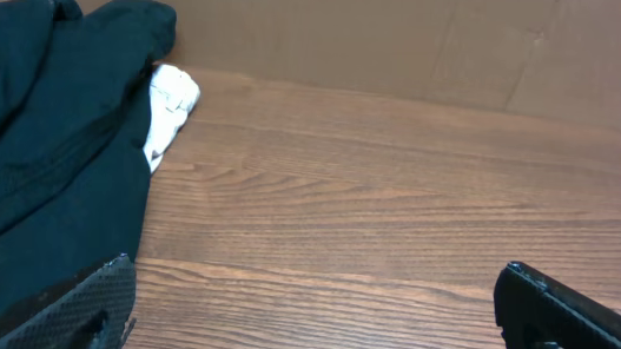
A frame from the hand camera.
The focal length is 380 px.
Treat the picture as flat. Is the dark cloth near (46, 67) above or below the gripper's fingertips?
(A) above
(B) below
A
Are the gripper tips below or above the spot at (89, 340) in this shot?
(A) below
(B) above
B
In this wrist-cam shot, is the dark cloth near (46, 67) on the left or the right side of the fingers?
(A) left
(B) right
A
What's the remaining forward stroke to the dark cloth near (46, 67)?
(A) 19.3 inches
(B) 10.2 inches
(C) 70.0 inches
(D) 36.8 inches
B
